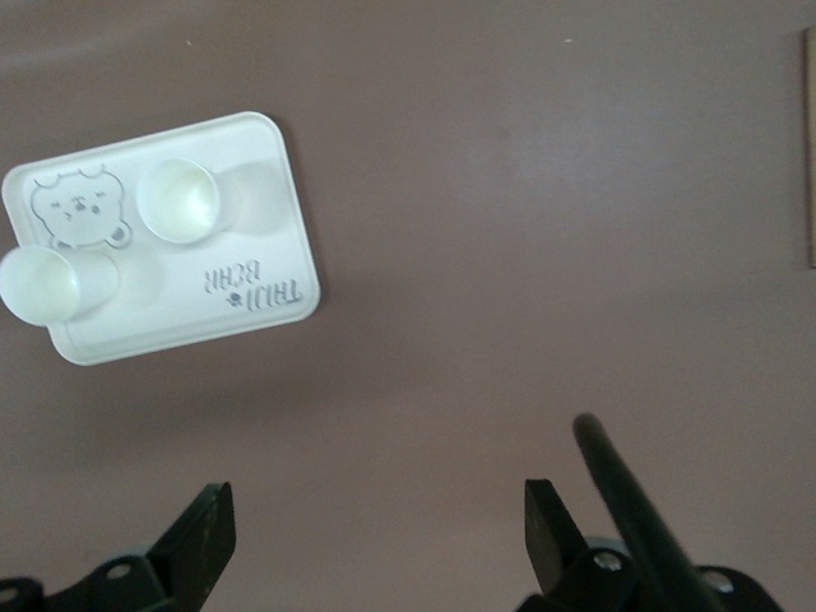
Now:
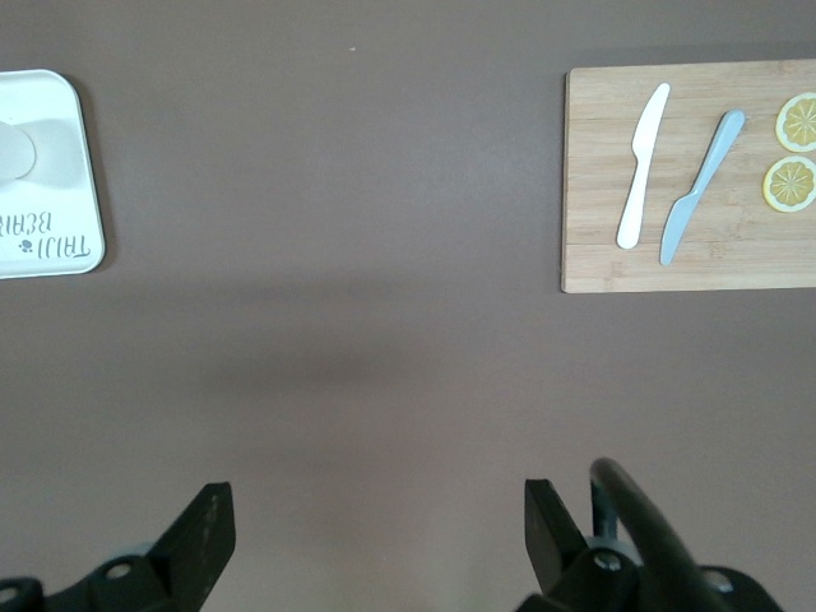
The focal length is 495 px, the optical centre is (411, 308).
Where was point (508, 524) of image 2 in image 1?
[772, 520]
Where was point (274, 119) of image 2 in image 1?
[490, 126]
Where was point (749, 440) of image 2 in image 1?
out of view
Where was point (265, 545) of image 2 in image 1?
[511, 577]
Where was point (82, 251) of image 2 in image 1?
[293, 297]
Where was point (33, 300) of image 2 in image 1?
[246, 355]
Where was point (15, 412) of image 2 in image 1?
[236, 475]
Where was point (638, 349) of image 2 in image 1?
out of view
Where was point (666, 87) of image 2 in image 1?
out of view
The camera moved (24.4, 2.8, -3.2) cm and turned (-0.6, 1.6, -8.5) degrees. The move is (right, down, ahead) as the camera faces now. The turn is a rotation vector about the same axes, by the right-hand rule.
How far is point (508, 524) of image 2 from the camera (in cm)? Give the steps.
Same point in image 1: (772, 520)
Lens distortion: small
With the camera's turn undone = (772, 520) rotated by (0.6, -1.6, 8.5) degrees = (716, 559)
Disparity in x = 716 - 508 = 208 px
Pixels from centre = 716 - 411 = 305 px
Depth = (focal length * move right - pixels from centre * move ahead) / disparity = (495 * 24.4 - 305 * (-3.2)) / 208 = (12078 - (-976)) / 208 = 13054 / 208 = 62.8 cm
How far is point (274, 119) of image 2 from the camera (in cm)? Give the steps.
Same point in image 1: (490, 126)
Lens distortion: small
With the camera's turn undone = (490, 126) rotated by (0.6, -1.6, 8.5) degrees = (503, 134)
Disparity in x = 503 - 274 = 229 px
Pixels from centre = 503 - 411 = 92 px
Depth = (focal length * move right - pixels from centre * move ahead) / disparity = (495 * 24.4 - 92 * (-3.2)) / 229 = (12078 - (-294.4)) / 229 = 12372.4 / 229 = 54.0 cm
